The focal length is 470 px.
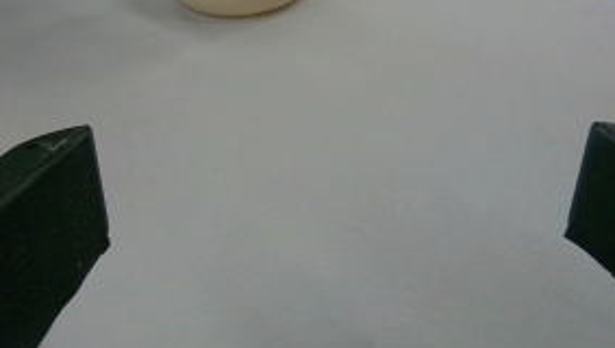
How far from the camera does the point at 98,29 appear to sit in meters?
0.319

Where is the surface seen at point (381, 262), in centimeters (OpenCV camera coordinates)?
(2.6, 3.1, 16.8)

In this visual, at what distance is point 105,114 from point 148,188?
0.222ft

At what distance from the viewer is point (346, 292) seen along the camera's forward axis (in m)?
0.160

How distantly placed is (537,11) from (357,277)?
0.844 ft

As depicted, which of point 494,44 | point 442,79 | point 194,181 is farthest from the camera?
point 494,44

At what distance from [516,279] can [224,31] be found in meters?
0.235

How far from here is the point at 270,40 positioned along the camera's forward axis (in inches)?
11.76

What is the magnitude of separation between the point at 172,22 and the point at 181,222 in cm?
19.1

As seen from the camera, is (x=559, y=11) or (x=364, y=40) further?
(x=559, y=11)

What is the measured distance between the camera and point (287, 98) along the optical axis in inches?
9.77

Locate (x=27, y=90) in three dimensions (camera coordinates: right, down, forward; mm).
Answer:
(-158, -47, 262)

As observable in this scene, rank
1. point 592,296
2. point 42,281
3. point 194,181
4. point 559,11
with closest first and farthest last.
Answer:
point 42,281 → point 592,296 → point 194,181 → point 559,11

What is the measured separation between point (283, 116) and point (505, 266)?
0.123m

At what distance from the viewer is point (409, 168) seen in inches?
8.05

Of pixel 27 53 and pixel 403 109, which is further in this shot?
pixel 27 53

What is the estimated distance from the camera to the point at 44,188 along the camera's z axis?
72 millimetres

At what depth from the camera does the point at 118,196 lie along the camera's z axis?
19.7cm

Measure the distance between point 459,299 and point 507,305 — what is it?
0.049 feet

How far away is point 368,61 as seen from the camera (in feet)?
0.901

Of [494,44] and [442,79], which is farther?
[494,44]

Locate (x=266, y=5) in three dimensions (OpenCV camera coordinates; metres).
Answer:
(-0.028, -0.116, 0.319)

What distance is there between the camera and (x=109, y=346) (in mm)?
148
